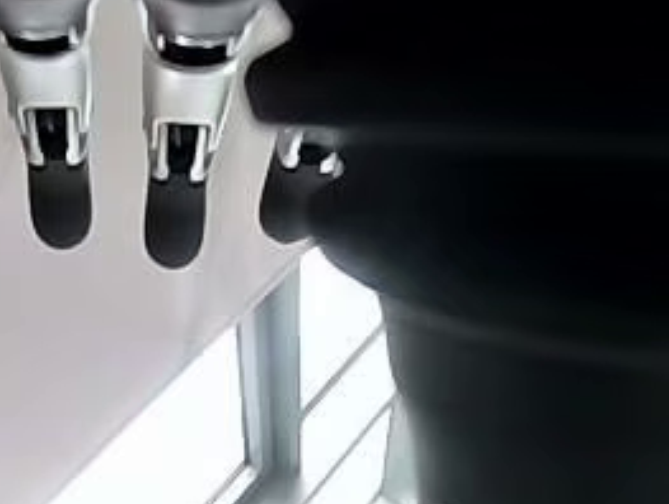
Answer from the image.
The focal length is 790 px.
d_depth(point <69, 367>, point <57, 115>):
0.747 meters
range to point <324, 204>:
0.066 meters
point <52, 454> camera range:
0.919 meters
Distance (point <324, 204>, point <428, 400>):
0.018 meters
